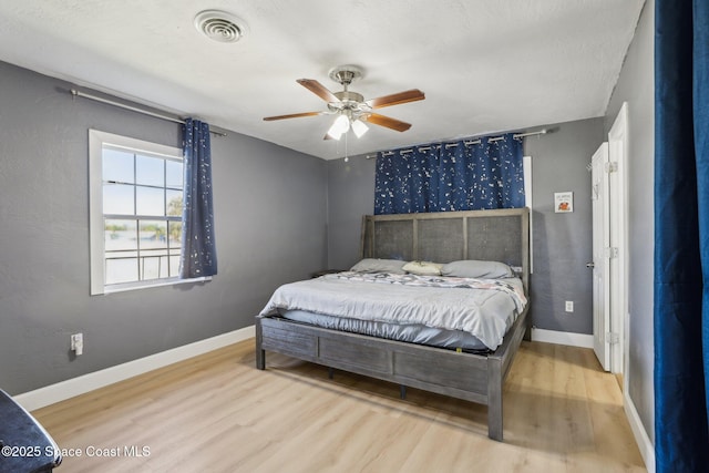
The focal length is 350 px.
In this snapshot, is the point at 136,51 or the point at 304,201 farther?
the point at 304,201

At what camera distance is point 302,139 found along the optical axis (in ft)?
14.5

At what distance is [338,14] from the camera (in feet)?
6.45

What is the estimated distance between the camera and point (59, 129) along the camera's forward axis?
268cm

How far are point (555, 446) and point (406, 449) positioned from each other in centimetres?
87

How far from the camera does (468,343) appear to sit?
7.56ft

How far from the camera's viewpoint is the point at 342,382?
9.62ft

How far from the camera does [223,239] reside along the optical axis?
12.9 ft

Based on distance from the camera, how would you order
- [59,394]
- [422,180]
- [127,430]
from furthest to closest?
1. [422,180]
2. [59,394]
3. [127,430]

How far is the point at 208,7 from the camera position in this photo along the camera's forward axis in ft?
6.22

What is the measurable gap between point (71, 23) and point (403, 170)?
3.63 meters

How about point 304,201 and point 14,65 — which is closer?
point 14,65

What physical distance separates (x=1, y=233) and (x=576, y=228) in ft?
16.5

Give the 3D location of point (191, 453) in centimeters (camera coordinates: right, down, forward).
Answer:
(-94, 126, 201)

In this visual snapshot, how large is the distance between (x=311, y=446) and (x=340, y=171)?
4048mm

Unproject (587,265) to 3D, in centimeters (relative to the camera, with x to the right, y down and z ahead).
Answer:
(238, 29, 355)

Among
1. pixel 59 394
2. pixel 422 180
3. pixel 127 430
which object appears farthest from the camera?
pixel 422 180

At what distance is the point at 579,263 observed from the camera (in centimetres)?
376

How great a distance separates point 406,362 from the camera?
2.46 m

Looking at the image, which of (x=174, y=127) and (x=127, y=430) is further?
(x=174, y=127)

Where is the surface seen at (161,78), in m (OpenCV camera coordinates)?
(-1.51, -1.24, 2.72)

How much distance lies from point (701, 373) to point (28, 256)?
365cm

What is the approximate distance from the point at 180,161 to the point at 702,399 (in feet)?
13.1
